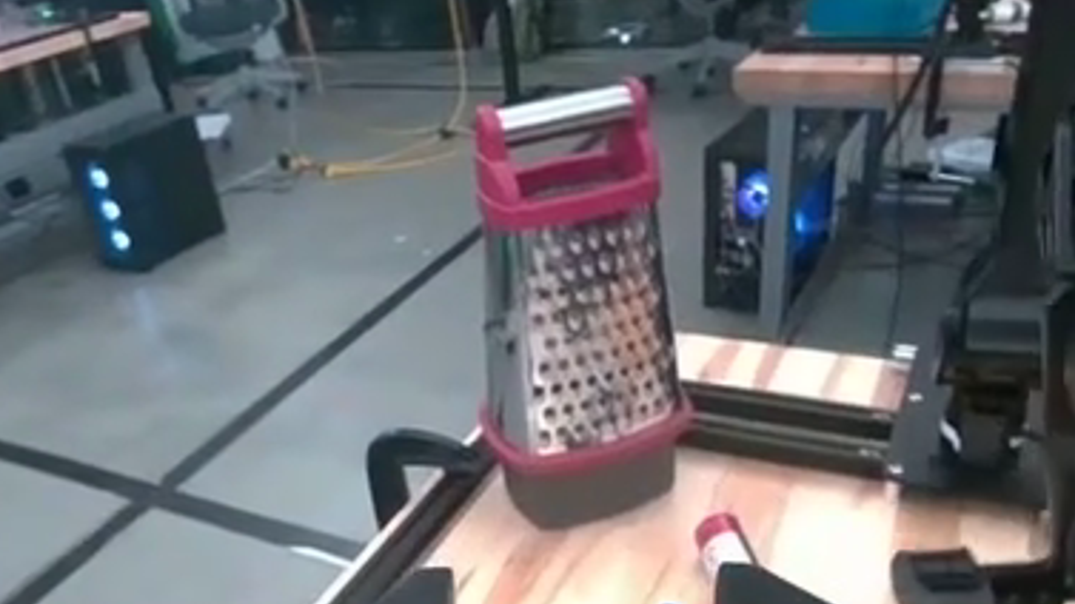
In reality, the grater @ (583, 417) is 5.1 in wide.
